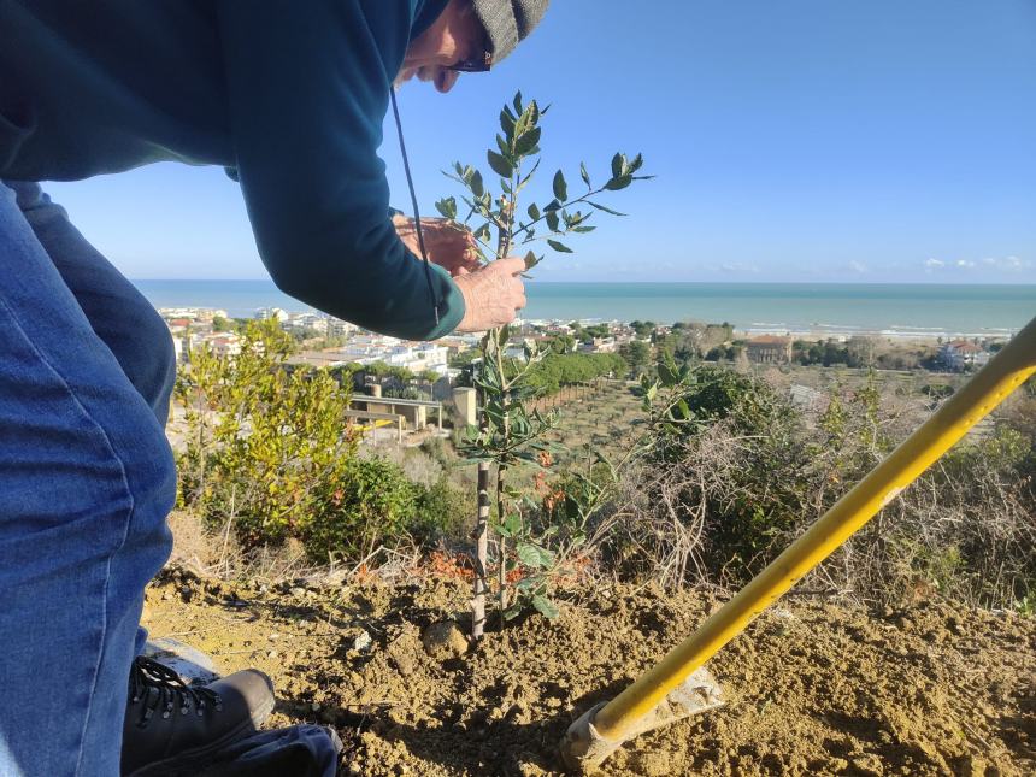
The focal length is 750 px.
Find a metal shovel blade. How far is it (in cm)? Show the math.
Location: (658, 717)
Edges: (561, 755), (719, 686)
Size in the image = sqrt((719 - 561)**2 + (755 - 686)**2) = 172 px
Actual size ~ 23.7 cm
Depth = focal length * actual size / size in the image = 750 * 23.7 / 172 = 103.3 cm
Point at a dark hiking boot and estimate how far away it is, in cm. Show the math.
Location: (187, 718)
Edges: (123, 737), (272, 692)
Size in the image = sqrt((272 - 123)**2 + (737 - 692)**2) = 156 px
Actual size ~ 22.2 cm
Depth = focal length * actual size / size in the image = 750 * 22.2 / 156 = 106.7 cm
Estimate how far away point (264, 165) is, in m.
0.628
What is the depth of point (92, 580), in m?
0.664
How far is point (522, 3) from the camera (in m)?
0.787
